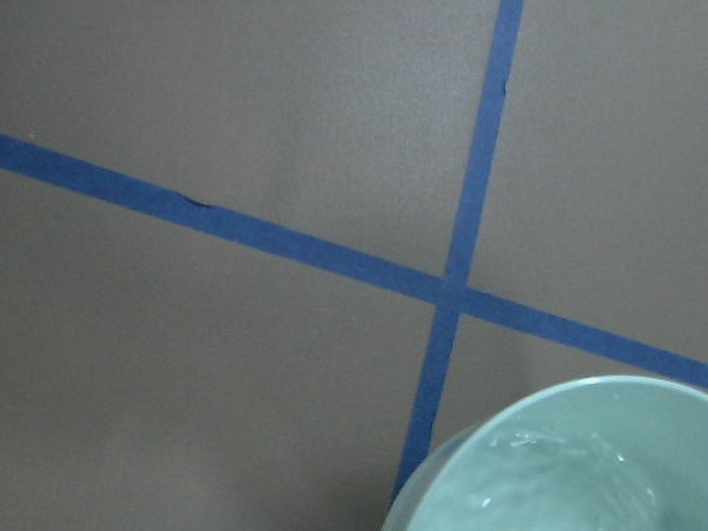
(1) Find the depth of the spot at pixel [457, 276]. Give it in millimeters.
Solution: In this image, the depth of the spot at pixel [457, 276] is roughly 230 mm.
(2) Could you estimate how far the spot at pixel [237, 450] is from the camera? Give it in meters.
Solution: The spot at pixel [237, 450] sits 0.20 m from the camera.
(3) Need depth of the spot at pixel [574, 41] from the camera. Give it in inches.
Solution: The spot at pixel [574, 41] appears at a camera distance of 10 in.
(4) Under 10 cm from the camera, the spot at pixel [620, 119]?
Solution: No
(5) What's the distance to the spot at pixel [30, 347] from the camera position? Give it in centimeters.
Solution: The z-distance from the camera to the spot at pixel [30, 347] is 18 cm.
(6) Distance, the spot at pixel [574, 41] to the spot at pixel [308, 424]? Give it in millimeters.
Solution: The distance separating the spot at pixel [574, 41] and the spot at pixel [308, 424] is roughly 184 mm.
